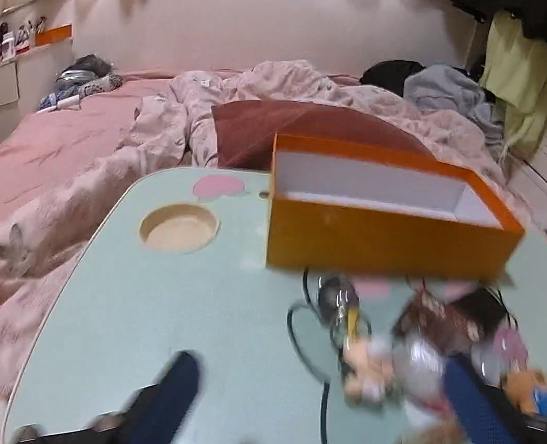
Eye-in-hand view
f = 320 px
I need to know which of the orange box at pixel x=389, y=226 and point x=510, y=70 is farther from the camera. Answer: point x=510, y=70
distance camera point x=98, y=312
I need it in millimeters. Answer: 200 millimeters
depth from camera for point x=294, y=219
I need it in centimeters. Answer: 22.2 centimeters
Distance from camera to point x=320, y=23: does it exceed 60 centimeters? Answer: yes
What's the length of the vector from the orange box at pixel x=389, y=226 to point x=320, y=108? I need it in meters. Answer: 0.254 meters
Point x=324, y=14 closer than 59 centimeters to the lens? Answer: no
